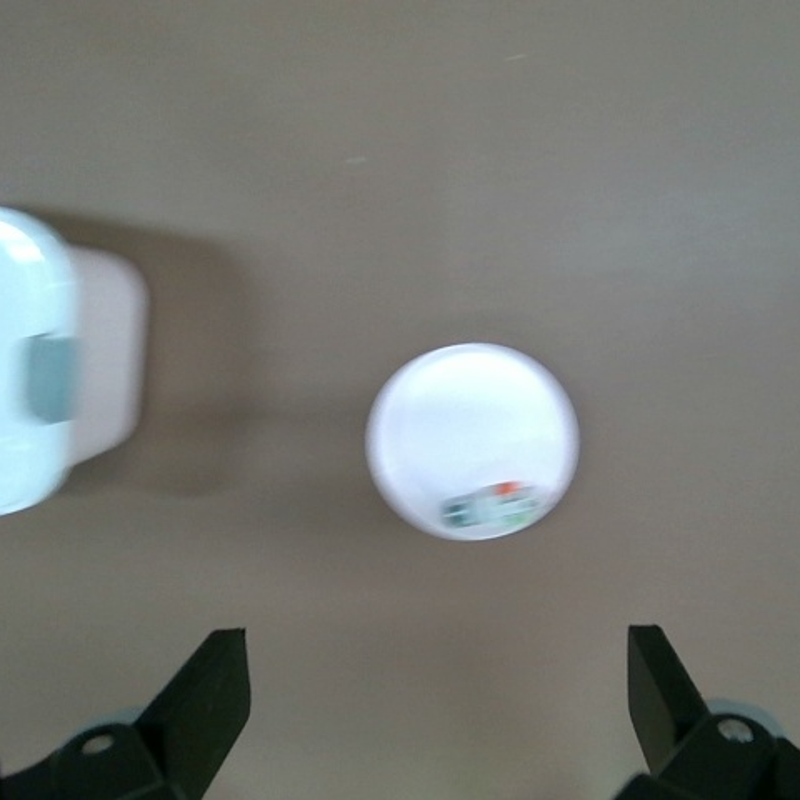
The gripper needs to line up with the white plate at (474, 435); what side-to-side move does that take? Tell me briefly.
9 mm to the right, more or less.

Say the depth of the white plate. Tell me briefly.
Looks like 609 mm.

